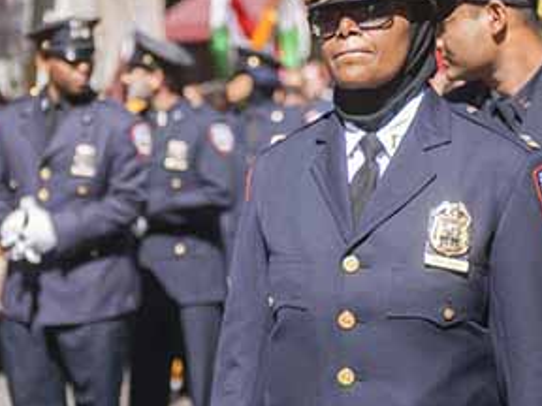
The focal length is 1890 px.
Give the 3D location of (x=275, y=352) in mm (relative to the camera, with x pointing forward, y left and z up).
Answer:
(3883, -10, -306)

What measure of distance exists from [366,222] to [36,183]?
4.80 metres

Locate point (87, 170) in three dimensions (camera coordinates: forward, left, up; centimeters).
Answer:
(839, 81, 15)

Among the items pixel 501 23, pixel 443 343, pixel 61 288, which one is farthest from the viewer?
pixel 61 288

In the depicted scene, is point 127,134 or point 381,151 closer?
point 381,151

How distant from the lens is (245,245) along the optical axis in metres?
4.00

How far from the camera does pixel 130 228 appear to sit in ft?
27.8

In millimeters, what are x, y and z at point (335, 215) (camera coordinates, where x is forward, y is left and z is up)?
(3829, -131, -25)

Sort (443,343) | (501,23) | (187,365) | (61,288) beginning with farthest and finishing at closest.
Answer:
(187,365) → (61,288) → (501,23) → (443,343)

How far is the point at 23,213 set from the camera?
809 cm

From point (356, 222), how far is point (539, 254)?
0.37 meters

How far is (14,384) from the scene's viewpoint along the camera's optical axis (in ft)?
27.5

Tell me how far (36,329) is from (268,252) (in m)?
4.52

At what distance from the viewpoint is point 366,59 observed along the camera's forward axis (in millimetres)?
3809

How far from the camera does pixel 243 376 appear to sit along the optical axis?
391 cm

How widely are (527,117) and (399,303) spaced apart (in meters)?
1.87

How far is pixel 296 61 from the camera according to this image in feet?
68.2

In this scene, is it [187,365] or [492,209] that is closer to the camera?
[492,209]

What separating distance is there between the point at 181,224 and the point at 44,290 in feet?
5.85

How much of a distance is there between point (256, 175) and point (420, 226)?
0.43m

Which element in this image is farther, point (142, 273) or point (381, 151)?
point (142, 273)

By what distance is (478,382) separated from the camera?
3.76 meters

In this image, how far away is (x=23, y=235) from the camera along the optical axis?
8073 millimetres
